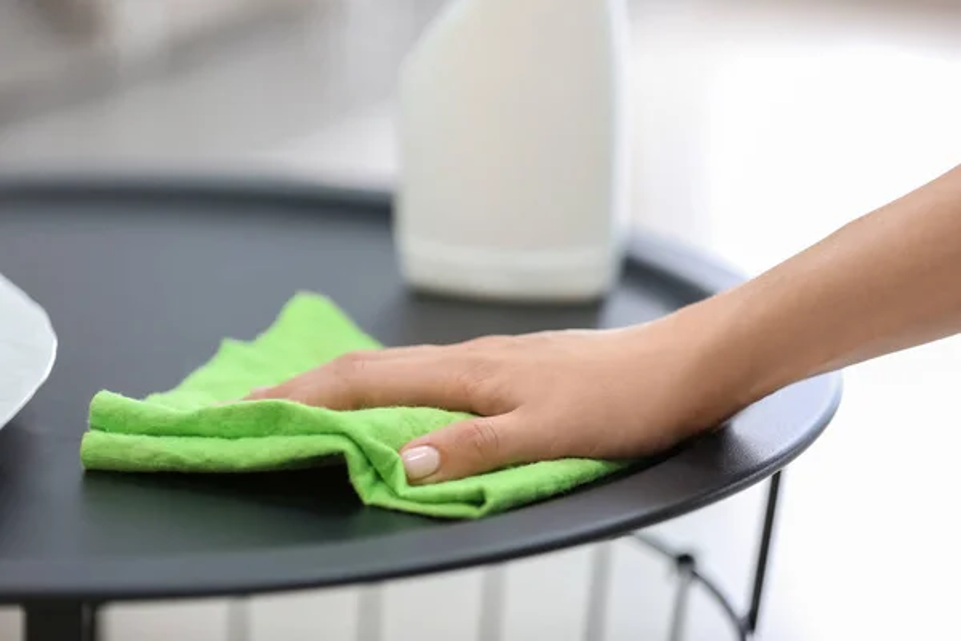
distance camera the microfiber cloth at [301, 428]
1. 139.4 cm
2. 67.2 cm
2
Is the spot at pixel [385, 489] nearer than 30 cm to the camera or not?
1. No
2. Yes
1
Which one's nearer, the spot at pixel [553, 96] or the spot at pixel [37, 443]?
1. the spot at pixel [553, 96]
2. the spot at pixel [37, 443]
2
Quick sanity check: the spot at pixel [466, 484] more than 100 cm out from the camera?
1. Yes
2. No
2
